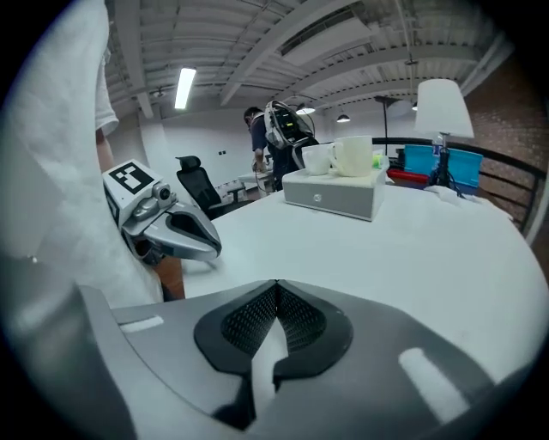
Looking at this photo, what's the depth of the spot at pixel (358, 188)? A rough figure will do. Answer: 21 cm
Which is closer: the spot at pixel (312, 226), the spot at pixel (267, 296)? Answer: The spot at pixel (267, 296)
What's the depth of the cups at (352, 155) in this frame? A rough figure will do. Answer: 23 cm
11 cm: is the spot at pixel (350, 216) farther than that from the camera? True or false? Answer: True
farther from camera: the spot at pixel (170, 181) than the spot at pixel (389, 204)? True or false? Answer: True
Camera-to-spot at pixel (316, 101) range? A rough figure will do. Answer: 381 cm
